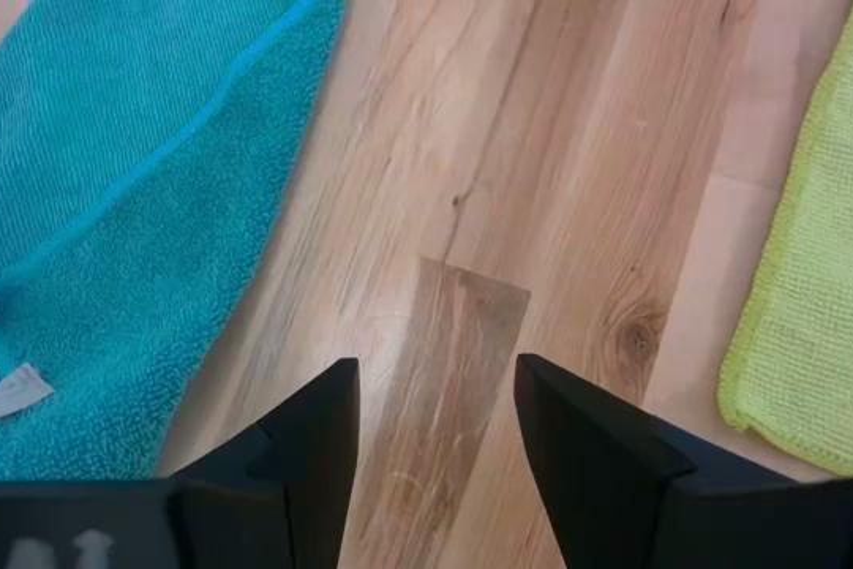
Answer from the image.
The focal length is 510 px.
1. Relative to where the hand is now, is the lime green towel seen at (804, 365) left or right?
Right.
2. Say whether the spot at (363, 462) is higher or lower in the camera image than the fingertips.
Lower.
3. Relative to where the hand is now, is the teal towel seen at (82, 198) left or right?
Left.
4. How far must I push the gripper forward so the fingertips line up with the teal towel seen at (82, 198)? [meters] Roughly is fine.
0.11 meters.
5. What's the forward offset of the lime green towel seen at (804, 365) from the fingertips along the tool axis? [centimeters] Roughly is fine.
4 centimeters.
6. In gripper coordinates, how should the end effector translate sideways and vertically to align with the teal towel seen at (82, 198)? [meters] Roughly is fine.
Left by 0.13 meters; up by 0.02 meters.
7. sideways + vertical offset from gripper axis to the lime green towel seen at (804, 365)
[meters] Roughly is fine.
Right by 0.12 meters; down by 0.02 meters.
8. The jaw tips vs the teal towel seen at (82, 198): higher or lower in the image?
Lower.
